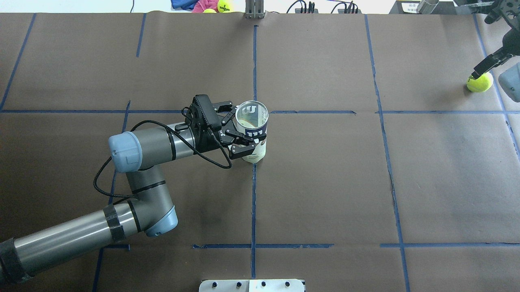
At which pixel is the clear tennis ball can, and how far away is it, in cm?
(251, 117), 73.0 cm
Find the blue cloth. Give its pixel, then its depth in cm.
(188, 4), 117.0 cm
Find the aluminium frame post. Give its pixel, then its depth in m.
(254, 9), 0.990 m
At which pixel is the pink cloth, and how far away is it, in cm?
(201, 5), 115.8 cm
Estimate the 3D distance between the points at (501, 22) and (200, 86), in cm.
110.6
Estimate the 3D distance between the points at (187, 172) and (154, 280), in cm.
29.2
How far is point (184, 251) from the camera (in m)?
0.751
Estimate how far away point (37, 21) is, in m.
1.024
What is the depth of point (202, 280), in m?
0.718
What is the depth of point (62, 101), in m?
0.900
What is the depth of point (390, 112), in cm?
89.9
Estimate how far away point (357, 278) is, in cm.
73.1
